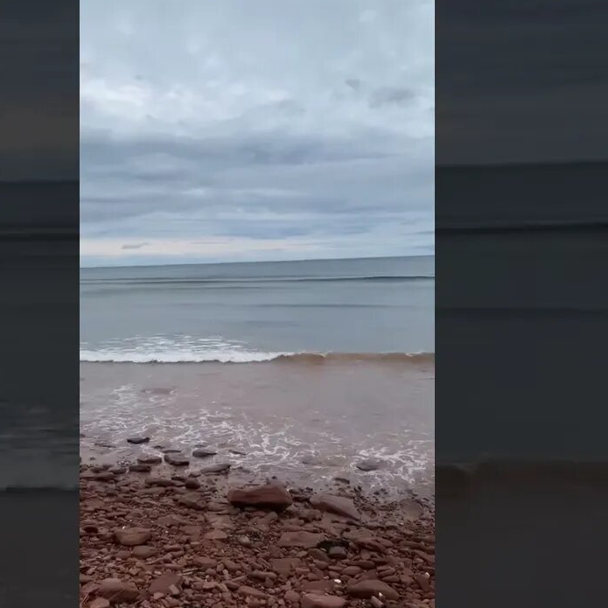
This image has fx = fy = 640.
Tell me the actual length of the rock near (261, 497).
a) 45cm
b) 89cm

a

